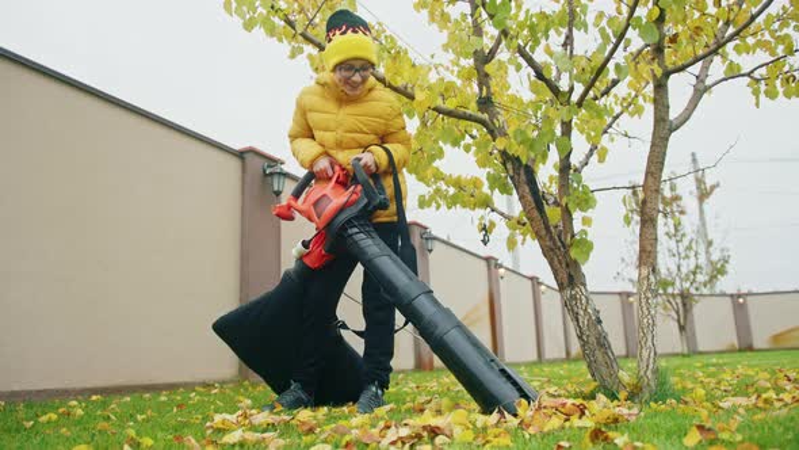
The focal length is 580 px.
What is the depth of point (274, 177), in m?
6.195
